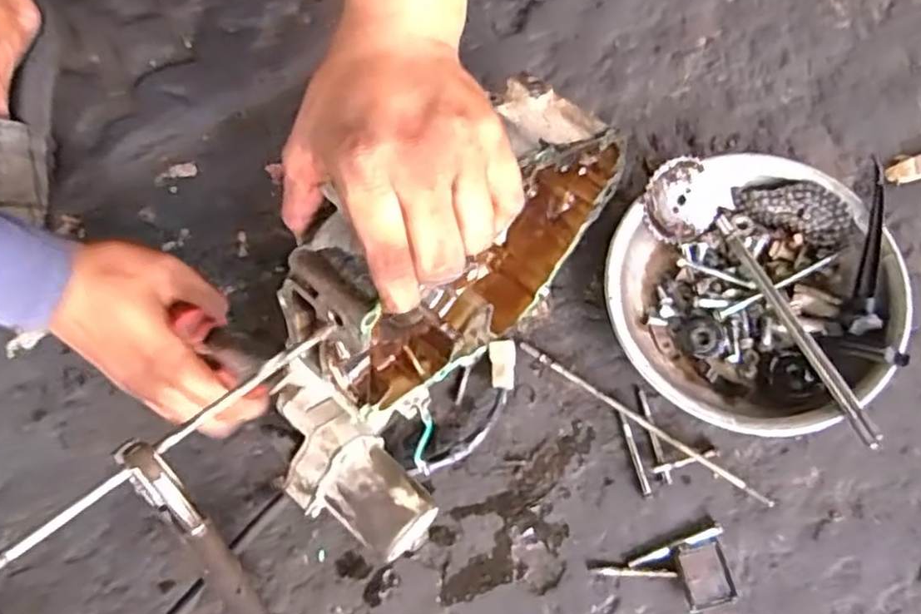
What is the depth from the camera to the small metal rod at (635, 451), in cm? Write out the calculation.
Edges: (623, 415), (648, 497)
True size across the line of sight ≈ 6.3 cm
Size in the image = √((648 - 623)² + (497 - 415)²) = 86 px
Focal length ≈ 660 px
Distance from the camera = focal length · true size / size in the image = 660 · 6.3 / 86 = 48.3 cm
